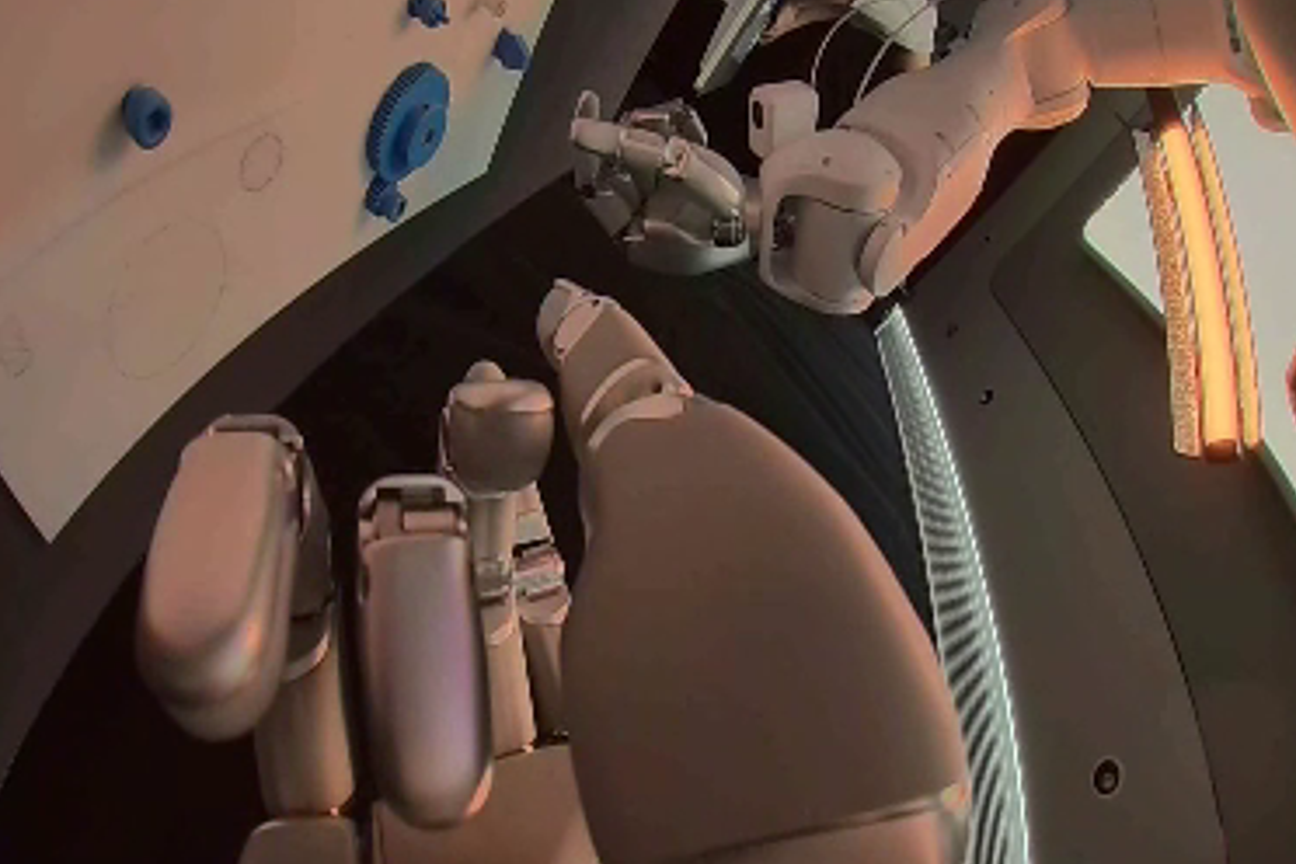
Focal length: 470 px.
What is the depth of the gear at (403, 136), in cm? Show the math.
Physical span ≈ 8.0 cm
Opposite edges: (366, 211), (436, 71)
Apparent span = sqrt((436 - 366)^2 + (211 - 71)^2) = 157 px
Depth = focal length * physical span / apparent span = 470 * 8.0 / 157 = 23.9 cm
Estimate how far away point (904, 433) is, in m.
2.16
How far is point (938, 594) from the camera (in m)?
1.58
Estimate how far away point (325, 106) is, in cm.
17.2
